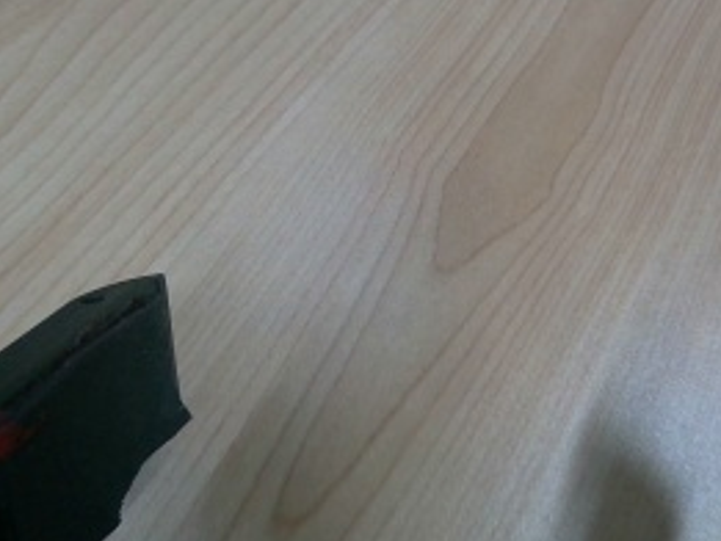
Checking: how far is the surface at <551, 241> from my camera right now in cm? Reply in plain English.
About 13 centimetres.
How far would I have to move to get from the surface at <236, 59> to the surface at <75, 235> in a straight line in cm? Reply in plain English.
Approximately 6 centimetres.
Report the depth value at the surface at <75, 235>. (Unit: cm) Reply in plain English.
14 centimetres.
Is the camera more than 6 centimetres away from the surface at <437, 470>? (Y/N)
Y.
The surface at <327, 313> or the surface at <236, 59>: which one is nearer the camera? Reply in plain English.
Should be the surface at <327, 313>.
